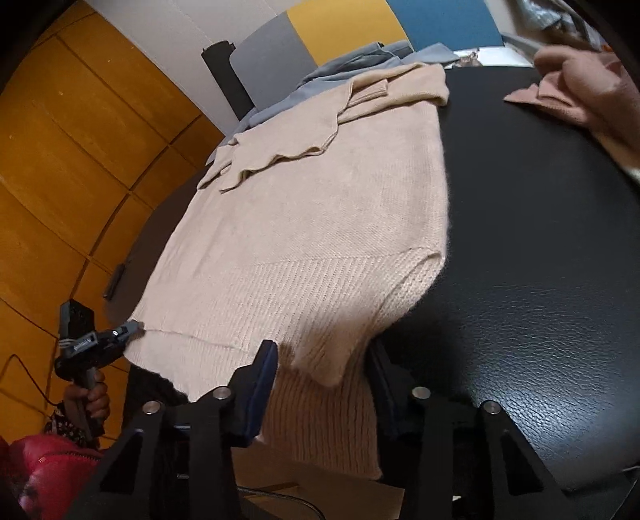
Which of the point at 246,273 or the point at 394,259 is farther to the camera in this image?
the point at 246,273

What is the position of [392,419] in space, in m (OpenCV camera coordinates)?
(0.023, 0.043, 0.066)

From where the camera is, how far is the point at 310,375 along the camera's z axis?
0.397 feet

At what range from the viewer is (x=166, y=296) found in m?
0.288

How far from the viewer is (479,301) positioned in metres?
0.110

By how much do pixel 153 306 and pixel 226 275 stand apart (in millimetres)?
181

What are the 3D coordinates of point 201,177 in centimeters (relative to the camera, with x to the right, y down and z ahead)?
(-32.8, -29.0, 59.5)

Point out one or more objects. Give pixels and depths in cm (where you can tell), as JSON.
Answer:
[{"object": "grey-blue garment", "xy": [335, 75], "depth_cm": 62.3}, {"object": "pink garment", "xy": [581, 95]}, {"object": "beige sweater", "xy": [312, 225], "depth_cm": 19.1}]

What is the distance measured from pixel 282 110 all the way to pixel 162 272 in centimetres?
75.2

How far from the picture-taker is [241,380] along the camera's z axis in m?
0.087

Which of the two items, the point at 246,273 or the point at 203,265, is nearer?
the point at 246,273

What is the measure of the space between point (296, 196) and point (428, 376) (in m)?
0.192

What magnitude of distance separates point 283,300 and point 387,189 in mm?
109

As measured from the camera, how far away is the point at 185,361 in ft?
0.649

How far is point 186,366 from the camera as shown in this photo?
0.634 ft

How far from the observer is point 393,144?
19.9 centimetres

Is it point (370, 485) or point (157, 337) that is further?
point (157, 337)

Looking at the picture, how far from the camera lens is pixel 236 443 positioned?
0.062 m
